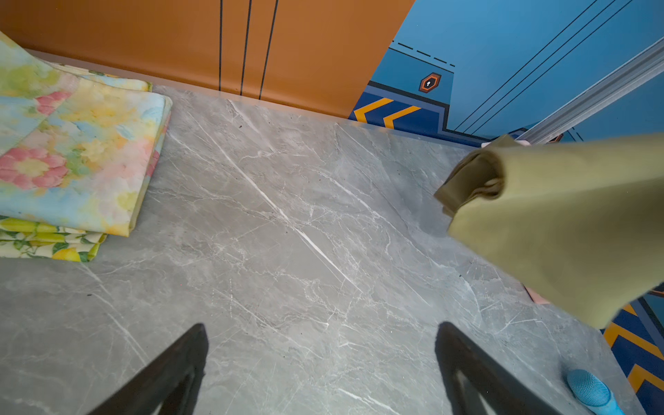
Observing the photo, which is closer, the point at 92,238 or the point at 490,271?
the point at 92,238

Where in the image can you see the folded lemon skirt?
(47, 244)

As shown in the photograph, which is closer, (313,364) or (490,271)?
(313,364)

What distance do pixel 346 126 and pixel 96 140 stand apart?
394 millimetres

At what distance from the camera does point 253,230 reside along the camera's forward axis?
0.32 metres

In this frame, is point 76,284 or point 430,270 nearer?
point 76,284

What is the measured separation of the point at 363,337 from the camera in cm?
31.4

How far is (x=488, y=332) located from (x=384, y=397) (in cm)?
23.5

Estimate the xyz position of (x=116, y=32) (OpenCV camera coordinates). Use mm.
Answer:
(-301, -232, 334)

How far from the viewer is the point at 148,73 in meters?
0.39

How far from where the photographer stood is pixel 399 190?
0.47 m

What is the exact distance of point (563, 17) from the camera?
42.6 centimetres

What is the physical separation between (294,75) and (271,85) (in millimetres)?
48

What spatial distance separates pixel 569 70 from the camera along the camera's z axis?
0.53 m

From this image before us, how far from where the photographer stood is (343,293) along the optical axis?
0.33m

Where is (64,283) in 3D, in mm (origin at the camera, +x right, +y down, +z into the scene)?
(-254, 73, 226)

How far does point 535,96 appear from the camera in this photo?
1.931ft

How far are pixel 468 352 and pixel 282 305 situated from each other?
24.8cm
